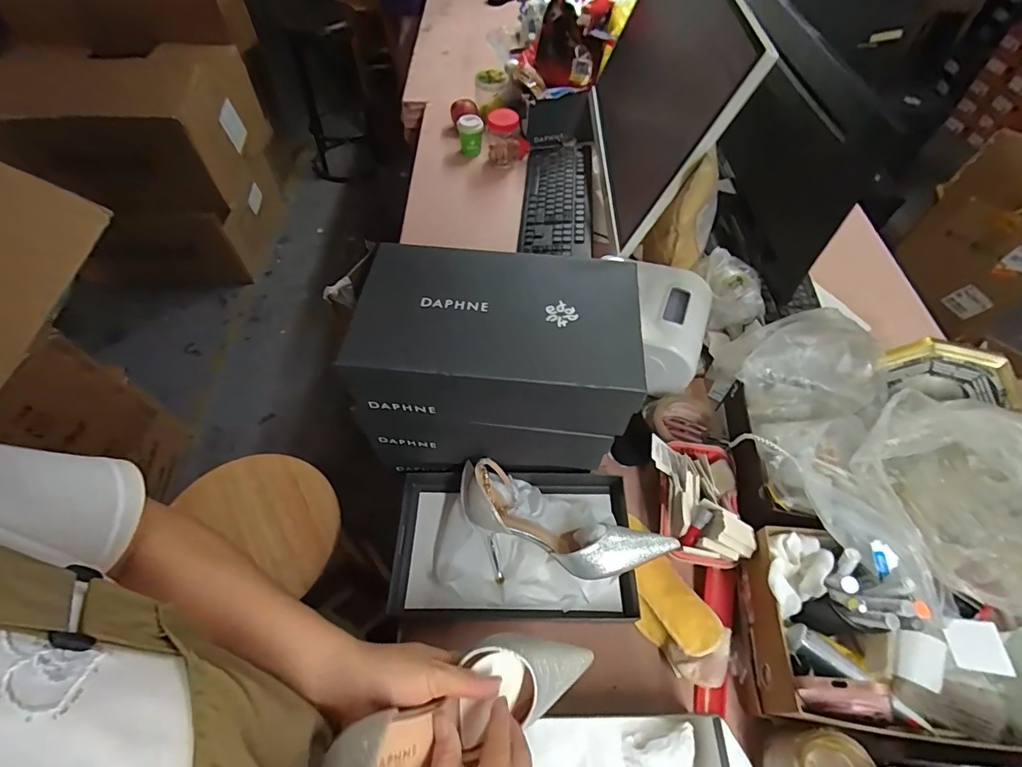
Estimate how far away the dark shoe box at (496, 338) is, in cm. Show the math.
Edge pixels: (342, 345), (645, 373)
Physical size across the line of sight: about 34.0 cm
Size in pixels = sqrt((645 - 342)^2 + (373 - 345)^2) = 304 px
Focal length: about 470 px
Distance = focal length * physical size / size in pixels = 470 * 34.0 / 304 = 52.6 cm
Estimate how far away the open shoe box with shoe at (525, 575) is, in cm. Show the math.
Edge pixels: (397, 538), (677, 547)
Physical size across the line of sight: about 36.0 cm
Size in pixels = sqrt((677 - 397)^2 + (547 - 538)^2) = 280 px
Distance = focal length * physical size / size in pixels = 470 * 36.0 / 280 = 60.4 cm
